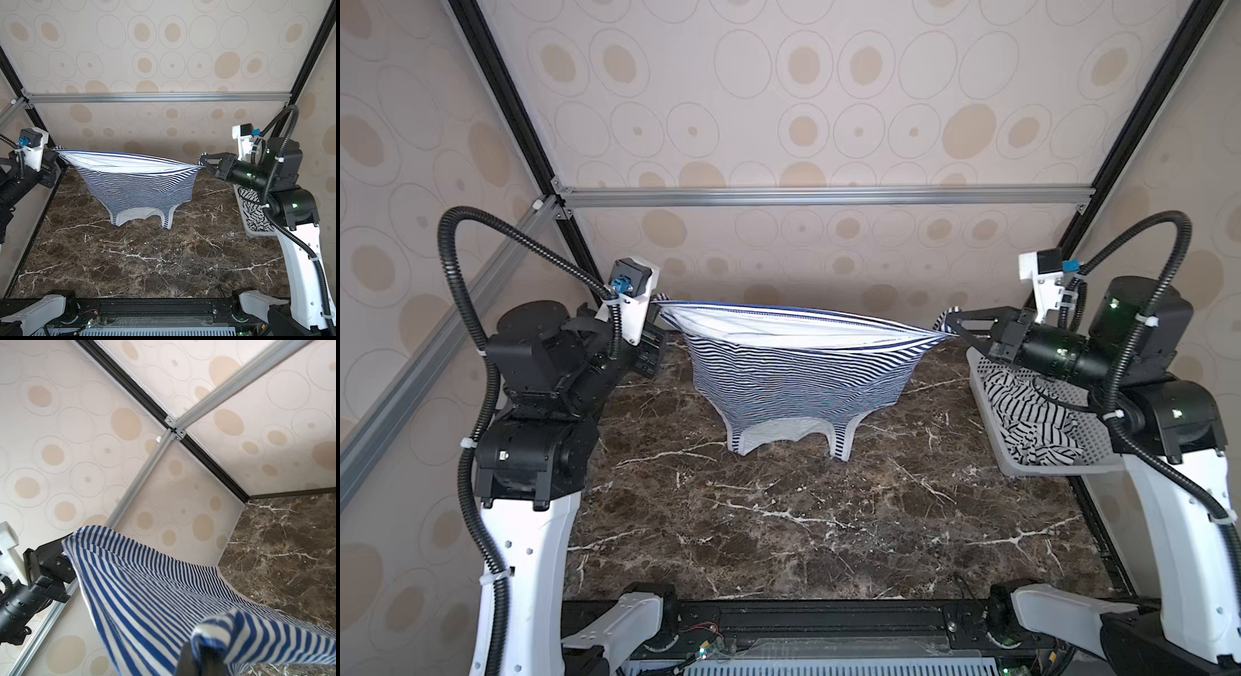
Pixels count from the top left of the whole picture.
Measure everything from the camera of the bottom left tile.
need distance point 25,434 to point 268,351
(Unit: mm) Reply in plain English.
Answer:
Straight line: 661 millimeters.
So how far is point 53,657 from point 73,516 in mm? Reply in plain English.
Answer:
About 388 millimeters.
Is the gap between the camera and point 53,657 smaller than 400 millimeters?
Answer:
nope
